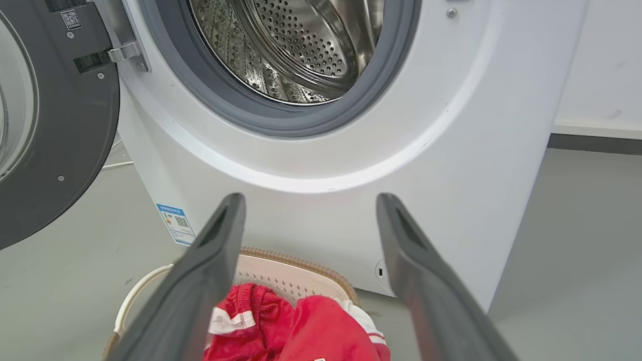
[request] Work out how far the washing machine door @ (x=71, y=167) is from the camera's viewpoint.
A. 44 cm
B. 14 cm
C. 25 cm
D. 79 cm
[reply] A
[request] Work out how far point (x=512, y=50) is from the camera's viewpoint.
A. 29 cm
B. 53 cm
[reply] A
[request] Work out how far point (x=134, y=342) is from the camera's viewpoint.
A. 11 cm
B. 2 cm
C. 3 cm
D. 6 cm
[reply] D
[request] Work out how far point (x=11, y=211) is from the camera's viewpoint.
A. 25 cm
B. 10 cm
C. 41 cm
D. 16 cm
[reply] C
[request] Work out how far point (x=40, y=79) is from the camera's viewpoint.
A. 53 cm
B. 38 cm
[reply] B
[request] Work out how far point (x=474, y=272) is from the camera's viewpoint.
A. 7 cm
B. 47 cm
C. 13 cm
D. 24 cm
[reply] B
